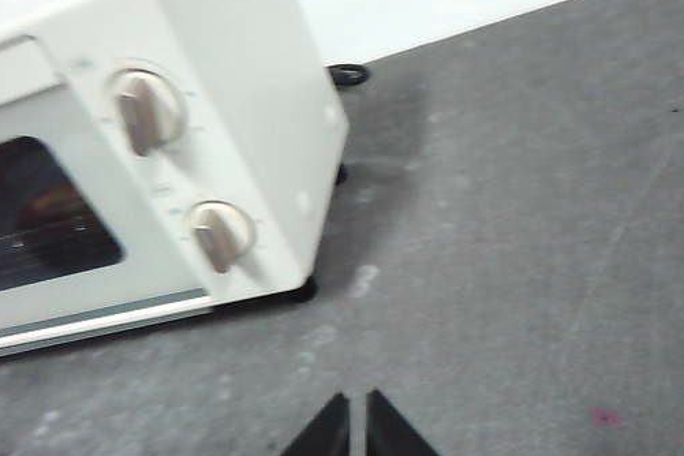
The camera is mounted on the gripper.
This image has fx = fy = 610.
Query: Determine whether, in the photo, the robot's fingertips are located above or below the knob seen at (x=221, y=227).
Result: below
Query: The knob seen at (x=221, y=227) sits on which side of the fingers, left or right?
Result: left
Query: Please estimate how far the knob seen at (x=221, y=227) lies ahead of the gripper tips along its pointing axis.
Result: 21.0 cm
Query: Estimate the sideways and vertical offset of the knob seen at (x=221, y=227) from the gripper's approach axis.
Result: 7.2 cm to the left and 2.9 cm down
